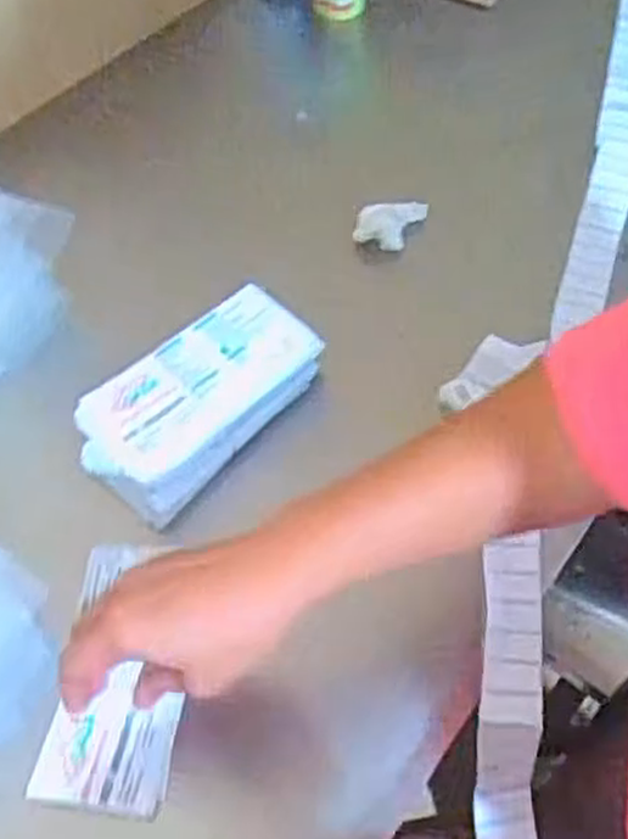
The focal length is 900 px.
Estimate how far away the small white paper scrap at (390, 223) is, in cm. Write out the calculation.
Opposite edges: (355, 219), (425, 219)
Actual span ≈ 5.8 cm
Span in pixels = 425 − 355 = 70 px
Depth = focal length × actual span / span in pixels = 900 × 5.8 / 70 = 74.6 cm
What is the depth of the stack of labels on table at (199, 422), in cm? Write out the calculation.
Opposite edges: (102, 483), (284, 306)
Actual span ≈ 17.1 cm
Span in pixels = √((284 − 102)² + (483 − 306)²) = 254 px
Depth = focal length × actual span / span in pixels = 900 × 17.1 / 254 = 60.6 cm
